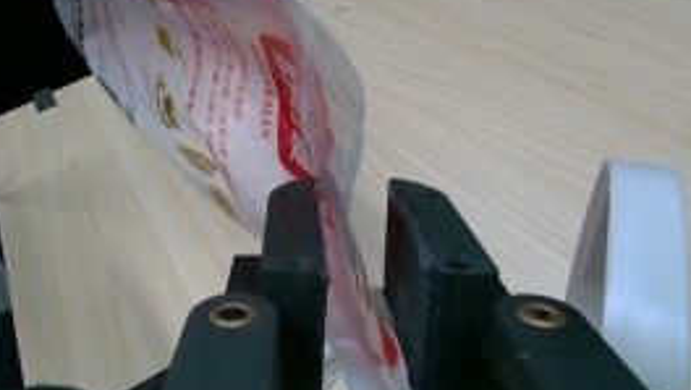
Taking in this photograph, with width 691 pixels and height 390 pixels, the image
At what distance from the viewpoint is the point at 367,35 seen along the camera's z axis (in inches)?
21.49

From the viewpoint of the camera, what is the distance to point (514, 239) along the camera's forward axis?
336 millimetres

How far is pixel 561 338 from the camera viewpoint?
0.068 metres

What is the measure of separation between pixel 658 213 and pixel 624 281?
17mm

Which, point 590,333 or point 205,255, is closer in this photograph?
point 590,333

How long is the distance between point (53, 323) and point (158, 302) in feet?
0.229

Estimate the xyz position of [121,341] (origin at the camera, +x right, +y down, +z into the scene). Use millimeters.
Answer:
(-132, 87, 327)

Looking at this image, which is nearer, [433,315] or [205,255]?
[433,315]

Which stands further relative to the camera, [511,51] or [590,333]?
[511,51]

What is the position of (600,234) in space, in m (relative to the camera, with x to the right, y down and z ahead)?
(0.061, 0.009, 0.141)

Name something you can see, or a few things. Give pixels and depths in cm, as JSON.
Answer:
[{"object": "upright lid", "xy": [642, 257], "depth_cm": 9.7}]

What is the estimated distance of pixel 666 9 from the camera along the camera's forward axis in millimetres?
488

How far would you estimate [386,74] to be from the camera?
491mm

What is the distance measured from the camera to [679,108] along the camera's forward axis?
0.395 meters

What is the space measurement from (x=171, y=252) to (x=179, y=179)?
7.7cm

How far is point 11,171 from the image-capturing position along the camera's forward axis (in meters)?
0.484

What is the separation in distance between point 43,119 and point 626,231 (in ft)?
1.864

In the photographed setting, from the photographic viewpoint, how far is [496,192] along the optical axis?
0.365 metres
